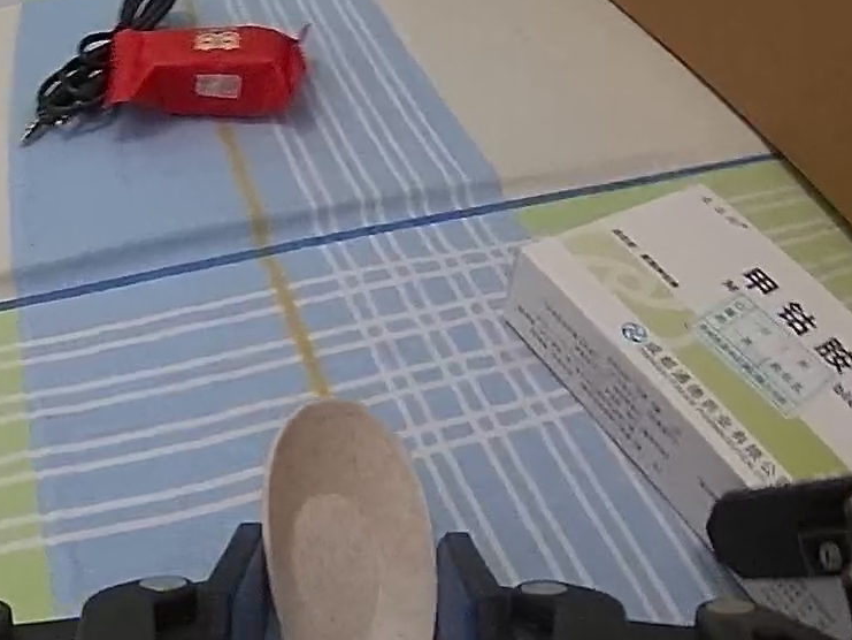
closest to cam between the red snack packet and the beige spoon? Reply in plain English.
When the red snack packet and the beige spoon are compared by distance to the camera, the closer is the beige spoon.

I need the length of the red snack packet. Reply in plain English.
The actual length of the red snack packet is close to 63 millimetres.

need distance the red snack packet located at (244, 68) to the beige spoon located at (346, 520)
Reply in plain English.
The actual distance between the red snack packet located at (244, 68) and the beige spoon located at (346, 520) is close to 154 millimetres.

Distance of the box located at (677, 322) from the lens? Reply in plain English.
The box located at (677, 322) is at a depth of 189 millimetres.

